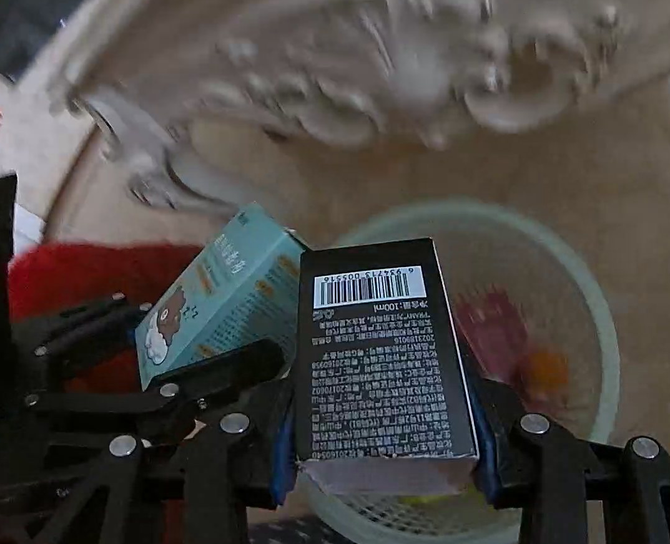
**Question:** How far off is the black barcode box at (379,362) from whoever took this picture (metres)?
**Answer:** 0.088

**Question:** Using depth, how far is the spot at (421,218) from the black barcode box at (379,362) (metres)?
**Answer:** 0.213

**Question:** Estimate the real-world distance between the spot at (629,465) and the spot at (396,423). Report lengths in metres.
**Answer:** 0.052

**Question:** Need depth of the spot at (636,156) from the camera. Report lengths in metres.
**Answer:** 0.400

